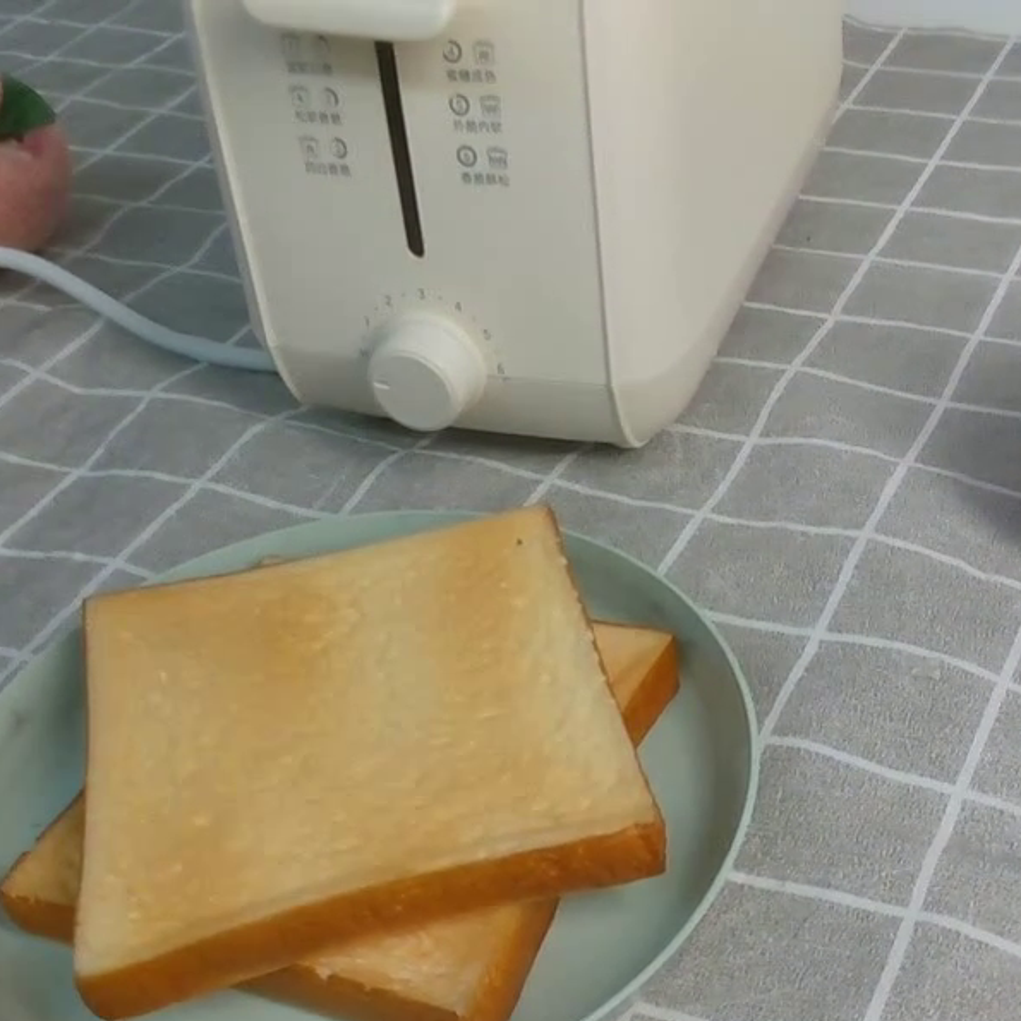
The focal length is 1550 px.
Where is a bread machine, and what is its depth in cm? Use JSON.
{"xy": [513, 165], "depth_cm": 38.7}
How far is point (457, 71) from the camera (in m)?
0.373
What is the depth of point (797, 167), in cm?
51.7
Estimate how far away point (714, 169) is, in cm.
43.0
